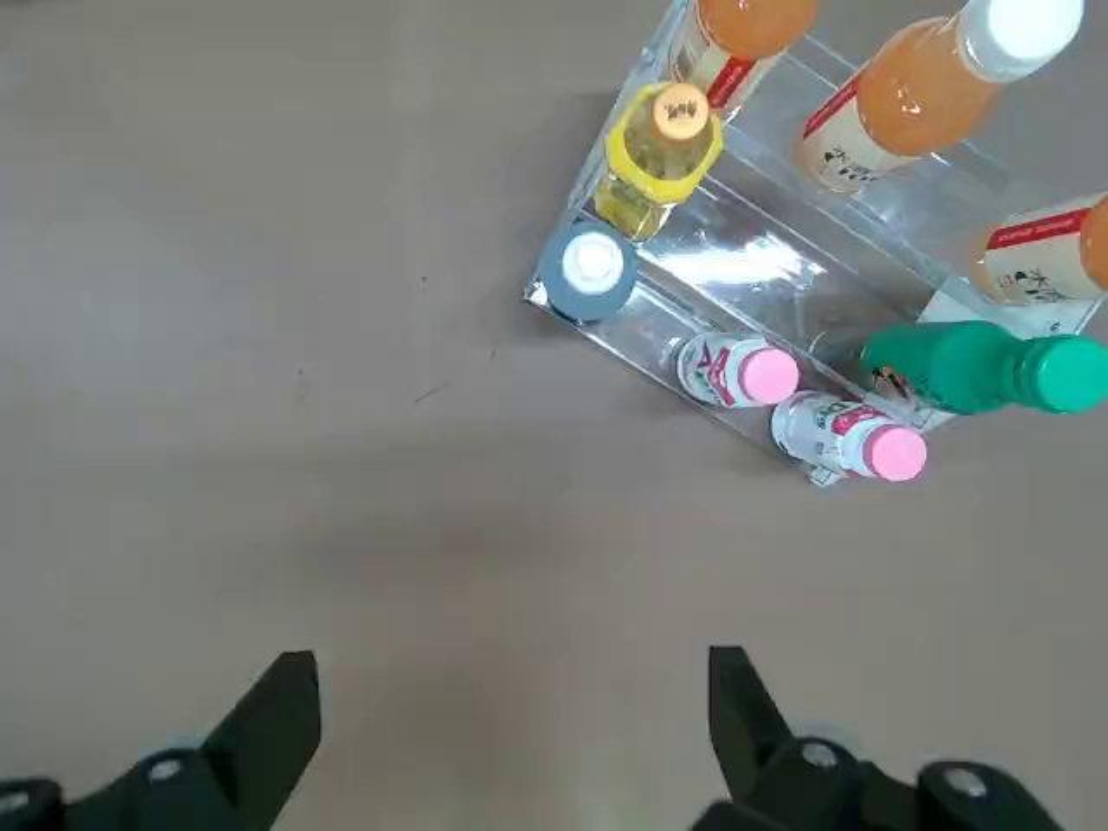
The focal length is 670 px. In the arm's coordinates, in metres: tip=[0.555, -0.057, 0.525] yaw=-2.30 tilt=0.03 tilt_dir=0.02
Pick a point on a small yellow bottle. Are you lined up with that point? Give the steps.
Small yellow bottle: pixel (663, 142)
Spot straight below the gripper: (558, 423)
Error right in the image ≈ 0.062 m
Error up in the image ≈ 0.179 m
Image right, in the arm's axes = (cos(yaw), sin(yaw)) = (cos(-2.30), sin(-2.30)) = (-0.666, -0.746)
Image up, in the arm's axes = (-sin(yaw), cos(yaw)) = (0.746, -0.666)
Move = error right × image right + error up × image up = 0.062 × (-0.666, -0.746) + 0.179 × (0.746, -0.666) = (0.092, -0.165) m
New position = tip + move = (0.555, -0.057) + (0.092, -0.165) = (0.647, -0.222) m
Length of the move = √(0.092² + (-0.165)²) = 0.189 m
Lined up (within 0.02 m)? 0.189 ≥ 0.02, so no
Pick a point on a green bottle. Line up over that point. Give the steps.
Green bottle: pixel (966, 367)
Spot straight below the gripper: (558, 423)
Error right in the image ≈ 0.271 m
Error up in the image ≈ 0.057 m
Image right, in the arm's axes = (cos(yaw), sin(yaw)) = (cos(-2.30), sin(-2.30)) = (-0.666, -0.746)
Image up, in the arm's axes = (-sin(yaw), cos(yaw)) = (0.746, -0.666)
Move = error right × image right + error up × image up = 0.271 × (-0.666, -0.746) + 0.057 × (0.746, -0.666) = (-0.138, -0.240) m
New position = tip + move = (0.555, -0.057) + (-0.138, -0.240) = (0.417, -0.297) m
Length of the move = √((-0.138)² + (-0.240)²) = 0.277 m
Lined up before the move (within 0.02 m)? 0.277 ≥ 0.02, so no
